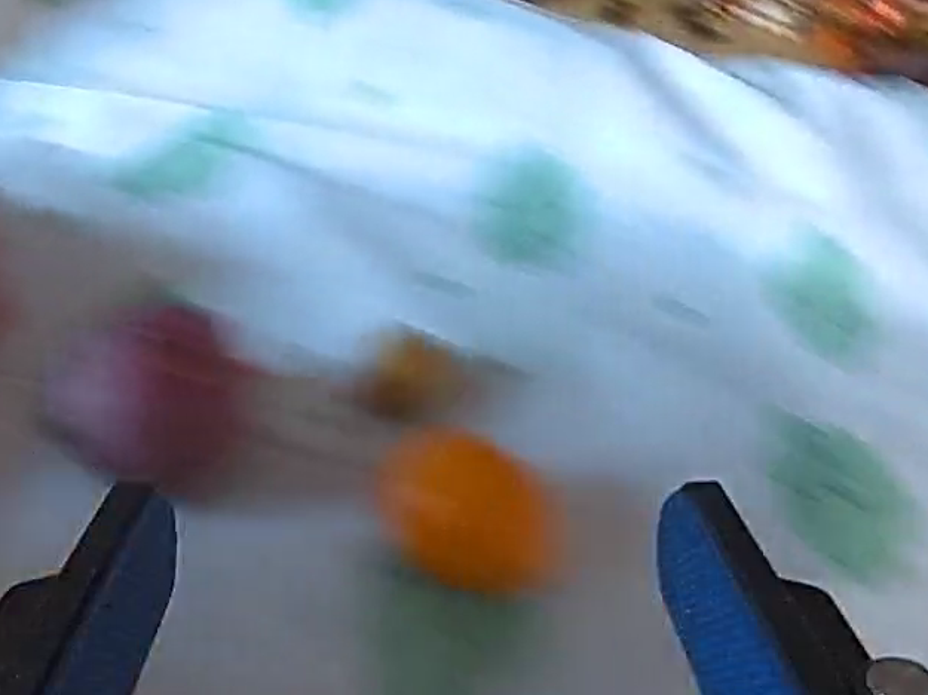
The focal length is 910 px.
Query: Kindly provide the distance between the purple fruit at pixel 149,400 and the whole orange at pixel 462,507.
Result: ~7.5 centimetres
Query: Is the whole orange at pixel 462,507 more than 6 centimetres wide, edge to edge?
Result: No
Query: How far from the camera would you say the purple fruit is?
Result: Maybe 20.0 centimetres.
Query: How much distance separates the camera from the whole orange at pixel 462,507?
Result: It's roughly 19.8 centimetres from the lens.
